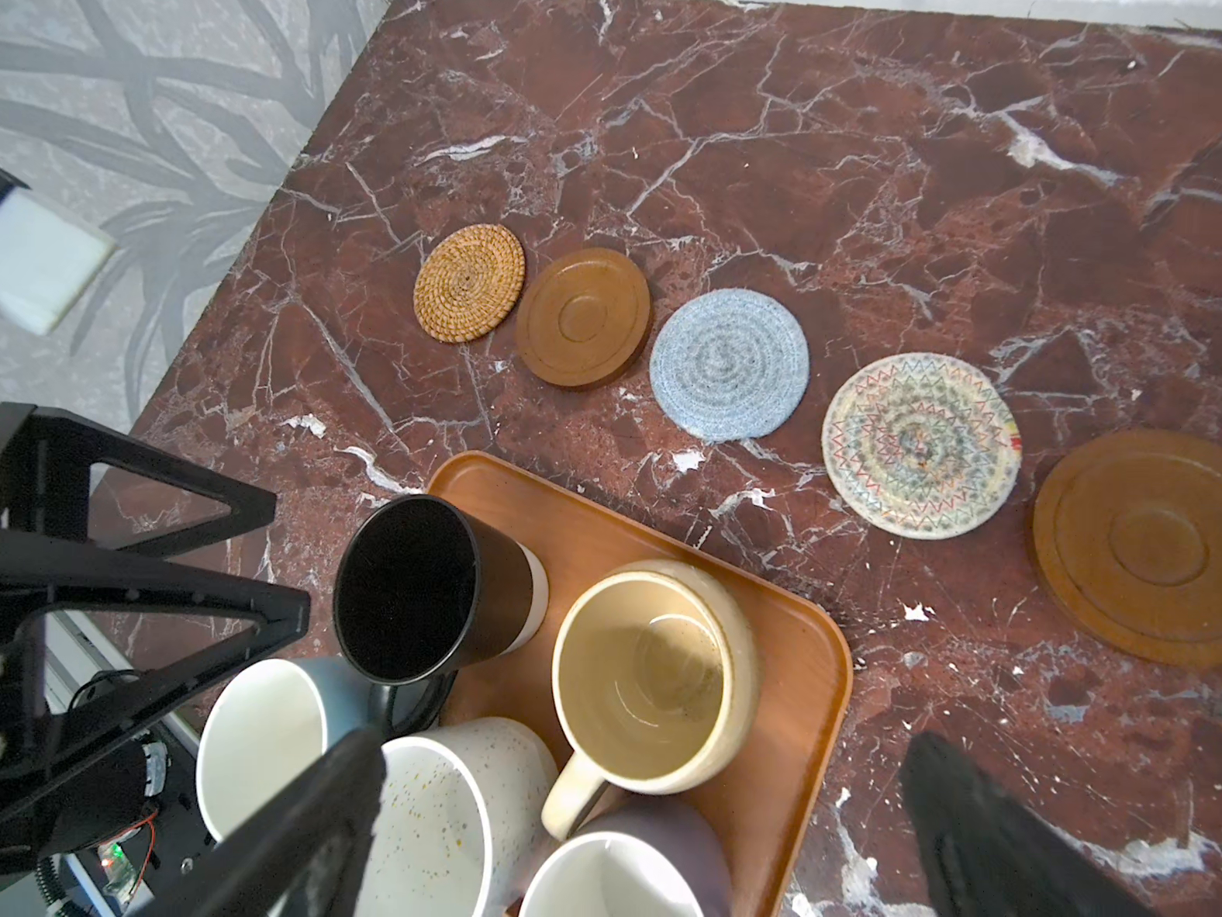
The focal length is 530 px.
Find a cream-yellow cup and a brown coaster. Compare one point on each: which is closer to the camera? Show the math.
Cream-yellow cup: at (657, 669), depth ≈ 31.6 cm
Brown coaster: at (1168, 540), depth ≈ 26.3 cm
Compare the depths: 26.3 < 31.6
Closer to the camera: brown coaster
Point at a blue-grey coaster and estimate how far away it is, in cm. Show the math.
Pixel: (729, 362)
Edges: (651, 373), (807, 355)
Apparent span = √((807 - 651)² + (373 - 355)²) = 157 px
Physical span ≈ 10.6 cm
Distance from the camera = focal length · physical span / apparent span = 530 · 10.6 / 157 = 35.8 cm
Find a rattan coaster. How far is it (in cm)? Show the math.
Pixel: (471, 278)
Edges: (423, 328), (514, 237)
Apparent span = √((514 - 423)² + (328 - 237)²) = 129 px
Physical span ≈ 10.6 cm
Distance from the camera = focal length · physical span / apparent span = 530 · 10.6 / 129 = 43.6 cm
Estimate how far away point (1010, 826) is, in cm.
6.9
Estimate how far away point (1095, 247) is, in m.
0.317
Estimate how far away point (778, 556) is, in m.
0.321
